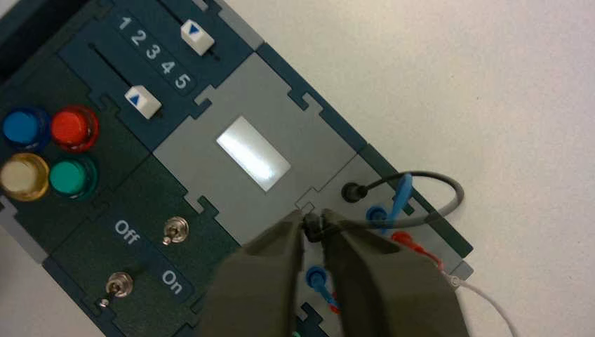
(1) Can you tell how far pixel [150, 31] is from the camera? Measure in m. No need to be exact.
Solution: That's 0.21 m.
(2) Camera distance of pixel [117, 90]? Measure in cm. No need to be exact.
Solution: Its depth is about 21 cm.
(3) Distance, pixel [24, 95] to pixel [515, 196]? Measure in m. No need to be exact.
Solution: Looks like 0.41 m.
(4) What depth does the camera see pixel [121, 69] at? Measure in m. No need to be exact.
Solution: Pixel [121, 69] sits about 0.21 m away.
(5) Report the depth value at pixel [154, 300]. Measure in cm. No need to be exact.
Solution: The camera is 20 cm from pixel [154, 300].
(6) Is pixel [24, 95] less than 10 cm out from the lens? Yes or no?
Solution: No.
